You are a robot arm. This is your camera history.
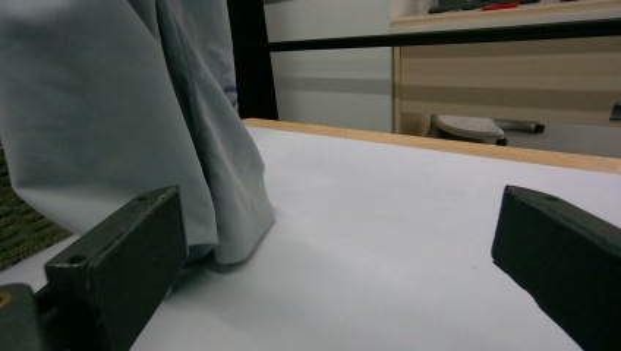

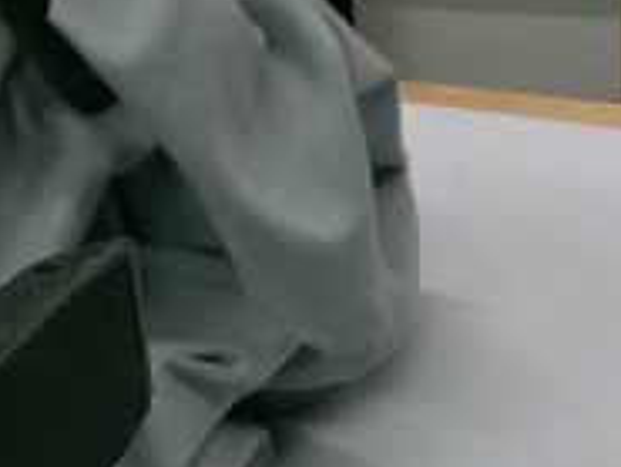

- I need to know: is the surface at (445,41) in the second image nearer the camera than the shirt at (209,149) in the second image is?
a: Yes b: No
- b: No
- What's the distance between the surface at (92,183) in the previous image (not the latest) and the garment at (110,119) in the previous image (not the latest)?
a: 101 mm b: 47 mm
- b: 47 mm
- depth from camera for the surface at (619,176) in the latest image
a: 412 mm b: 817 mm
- a: 412 mm
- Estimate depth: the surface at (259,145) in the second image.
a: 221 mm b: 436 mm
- a: 221 mm
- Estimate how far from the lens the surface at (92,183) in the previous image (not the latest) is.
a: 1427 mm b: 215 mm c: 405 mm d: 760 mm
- b: 215 mm
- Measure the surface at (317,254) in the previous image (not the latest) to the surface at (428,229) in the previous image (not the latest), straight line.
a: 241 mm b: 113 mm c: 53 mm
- b: 113 mm
